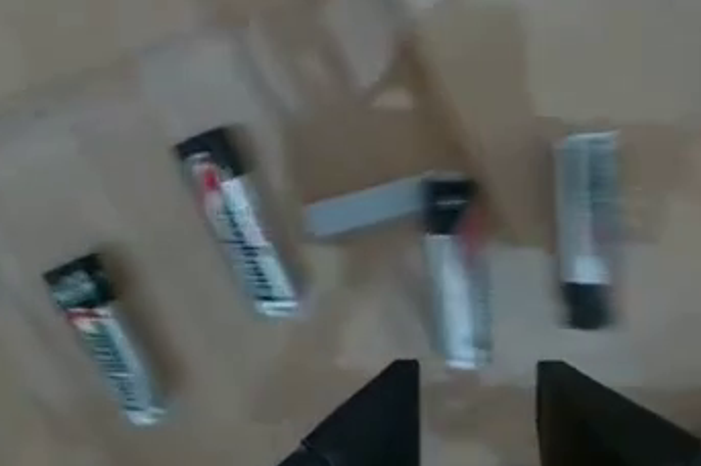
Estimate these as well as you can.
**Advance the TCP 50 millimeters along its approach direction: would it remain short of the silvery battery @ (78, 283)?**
yes

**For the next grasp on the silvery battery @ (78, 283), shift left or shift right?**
left

